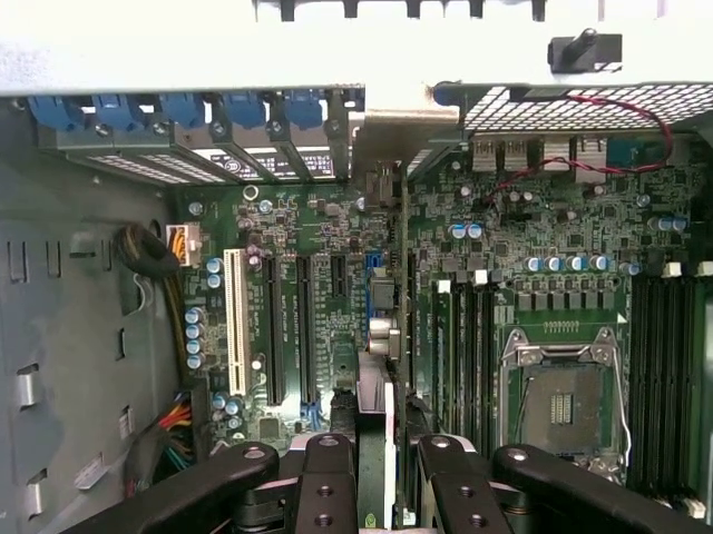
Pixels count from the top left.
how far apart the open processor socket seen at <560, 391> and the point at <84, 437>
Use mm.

Roughly 256 mm.

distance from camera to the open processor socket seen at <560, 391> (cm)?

Roughly 27.0 cm.

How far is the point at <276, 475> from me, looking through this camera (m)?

Roughly 0.098 m.

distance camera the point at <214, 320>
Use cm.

Roughly 26.4 cm.

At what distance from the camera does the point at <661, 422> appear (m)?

Roughly 0.274 m.

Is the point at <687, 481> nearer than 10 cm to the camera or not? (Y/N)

N.

